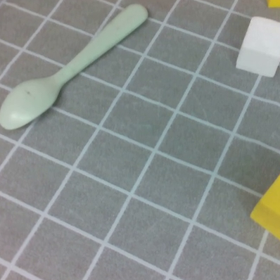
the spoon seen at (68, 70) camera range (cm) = 34.8
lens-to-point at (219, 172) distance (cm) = 30.8
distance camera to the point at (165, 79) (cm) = 34.8
